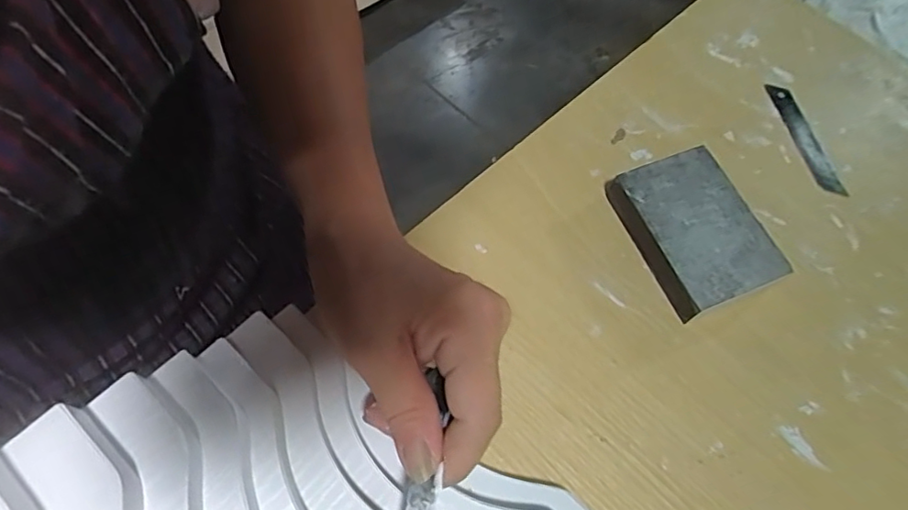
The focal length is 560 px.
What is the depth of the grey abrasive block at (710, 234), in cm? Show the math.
Endpoints: (654, 161), (736, 297)
Physical size ≈ 9.8 cm
Size in the image = √((736 − 654)² + (297 − 161)²) = 159 px
Depth = focal length × physical size ÷ size in the image = 560 × 9.8 ÷ 159 = 34.5 cm
